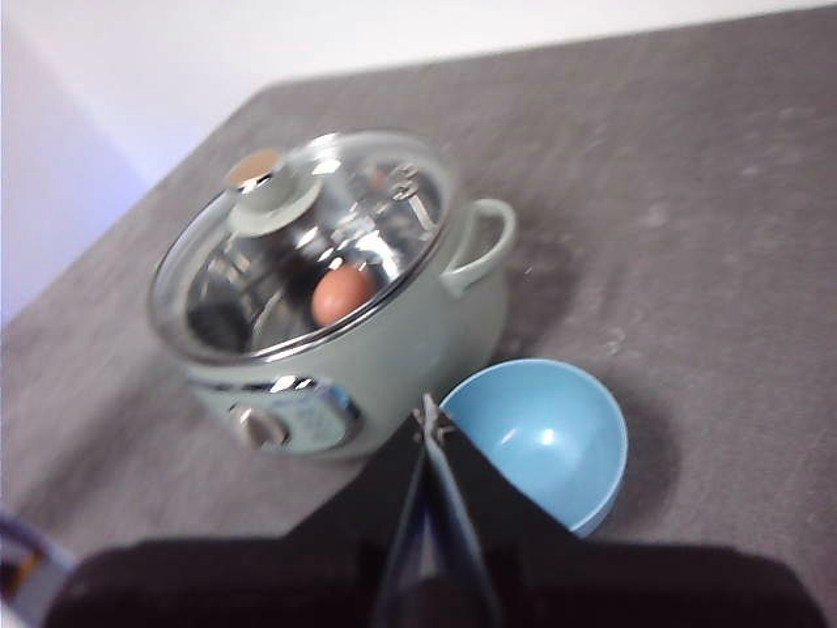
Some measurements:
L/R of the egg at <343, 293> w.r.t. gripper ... left
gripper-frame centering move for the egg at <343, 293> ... left by 6.4 centimeters, then down by 7.5 centimeters
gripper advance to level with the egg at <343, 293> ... 30.3 centimeters
